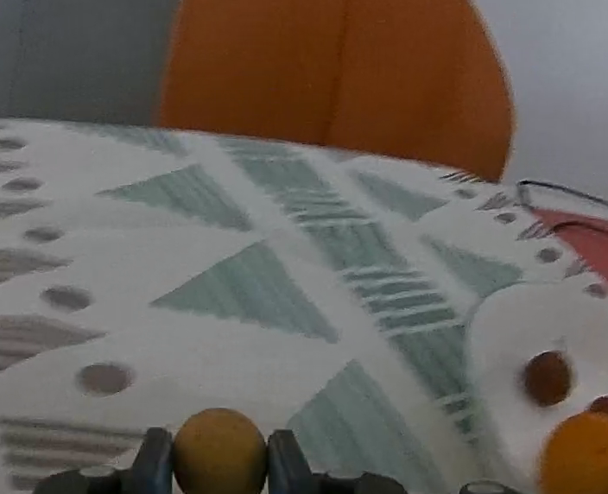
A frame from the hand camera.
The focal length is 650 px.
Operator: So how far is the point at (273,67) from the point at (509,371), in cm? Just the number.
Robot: 47.2
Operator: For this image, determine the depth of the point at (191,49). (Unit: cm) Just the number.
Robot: 57.0
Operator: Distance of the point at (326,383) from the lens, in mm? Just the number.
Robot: 250
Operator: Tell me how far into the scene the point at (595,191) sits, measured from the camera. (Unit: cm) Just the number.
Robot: 96.7
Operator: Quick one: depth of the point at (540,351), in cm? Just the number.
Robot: 29.2
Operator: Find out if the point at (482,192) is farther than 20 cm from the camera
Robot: yes
